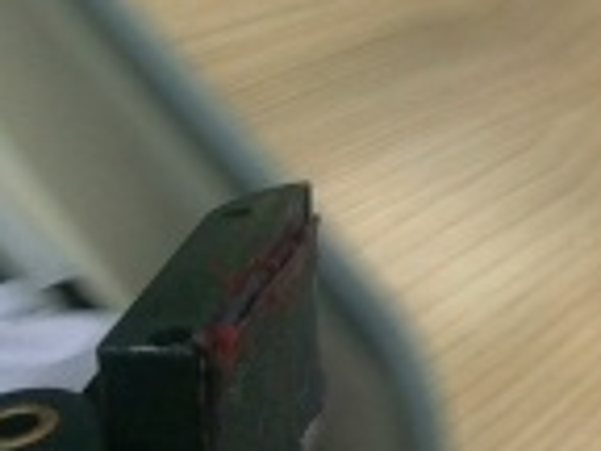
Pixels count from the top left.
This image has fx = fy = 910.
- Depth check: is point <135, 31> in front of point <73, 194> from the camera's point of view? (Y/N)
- Y.
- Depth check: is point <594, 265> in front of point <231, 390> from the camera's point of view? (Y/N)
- N.
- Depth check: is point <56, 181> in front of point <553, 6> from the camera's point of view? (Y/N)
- Y.
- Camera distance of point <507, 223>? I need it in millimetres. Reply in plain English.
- The z-distance from the camera to point <507, 223> is 257 mm.
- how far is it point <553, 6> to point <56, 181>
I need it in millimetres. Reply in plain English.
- The segment joining point <553, 6> and point <56, 181> has a length of 182 mm.
